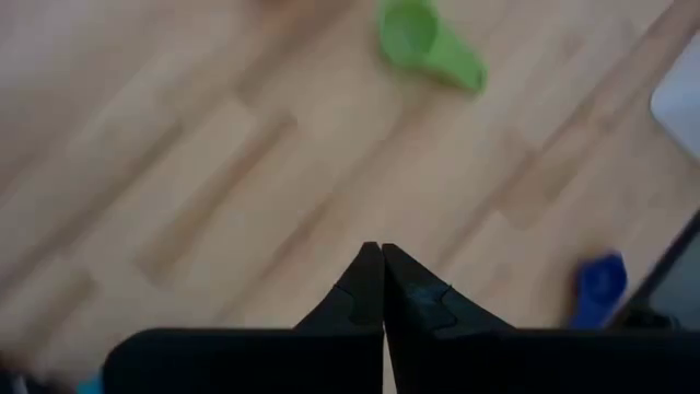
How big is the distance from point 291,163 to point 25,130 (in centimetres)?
22.9

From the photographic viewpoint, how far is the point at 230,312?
0.34 meters

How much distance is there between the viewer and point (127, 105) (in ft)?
1.04

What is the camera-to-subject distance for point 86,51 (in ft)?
1.02

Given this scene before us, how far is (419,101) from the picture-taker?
14.23 inches

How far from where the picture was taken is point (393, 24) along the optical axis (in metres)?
0.33

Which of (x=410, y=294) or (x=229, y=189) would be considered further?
(x=229, y=189)

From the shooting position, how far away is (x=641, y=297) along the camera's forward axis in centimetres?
41.0

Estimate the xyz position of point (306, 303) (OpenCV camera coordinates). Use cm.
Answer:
(-4.5, 10.1, 34.7)

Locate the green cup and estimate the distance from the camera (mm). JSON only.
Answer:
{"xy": [421, 39], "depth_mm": 340}

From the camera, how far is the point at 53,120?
0.31 m

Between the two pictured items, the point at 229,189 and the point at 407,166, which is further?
the point at 407,166

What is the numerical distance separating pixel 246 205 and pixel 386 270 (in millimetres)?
273

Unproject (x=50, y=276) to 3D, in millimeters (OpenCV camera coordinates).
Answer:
(-266, 67, 309)

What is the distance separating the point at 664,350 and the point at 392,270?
5.4 centimetres

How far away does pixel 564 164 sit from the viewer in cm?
39.1

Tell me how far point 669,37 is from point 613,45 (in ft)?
0.25
